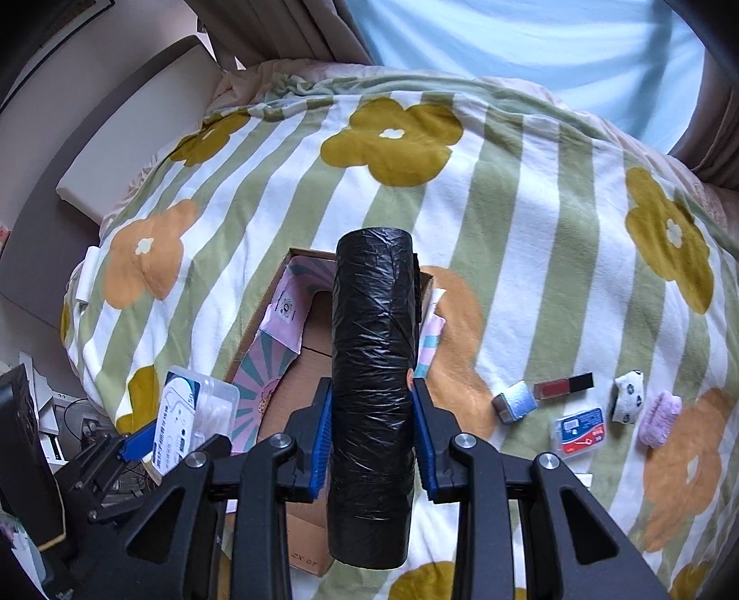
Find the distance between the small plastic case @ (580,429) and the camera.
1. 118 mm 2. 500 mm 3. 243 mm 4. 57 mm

3

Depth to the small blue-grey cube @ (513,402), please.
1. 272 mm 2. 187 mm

1

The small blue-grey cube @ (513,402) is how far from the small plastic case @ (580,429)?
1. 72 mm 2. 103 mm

2

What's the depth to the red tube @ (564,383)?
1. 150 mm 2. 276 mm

2

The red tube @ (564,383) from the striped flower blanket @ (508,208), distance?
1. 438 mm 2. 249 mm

2

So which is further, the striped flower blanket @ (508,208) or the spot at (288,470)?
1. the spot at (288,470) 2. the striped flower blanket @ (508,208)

2

